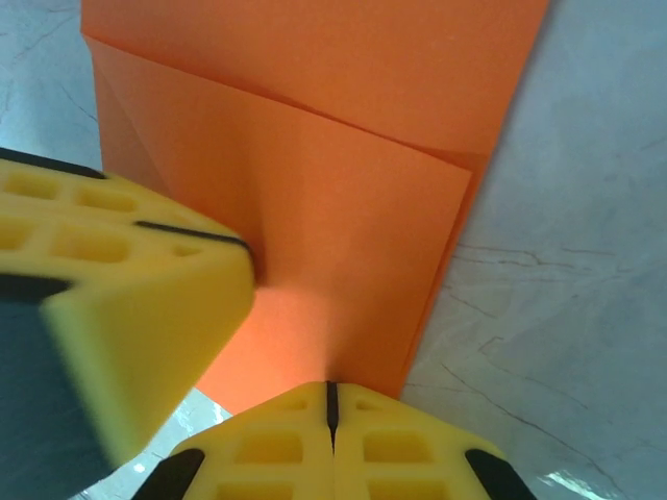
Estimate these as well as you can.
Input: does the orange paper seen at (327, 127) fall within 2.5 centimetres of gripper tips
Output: Nope
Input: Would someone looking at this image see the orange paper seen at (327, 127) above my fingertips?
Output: Yep
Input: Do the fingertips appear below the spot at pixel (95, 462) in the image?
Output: Nope
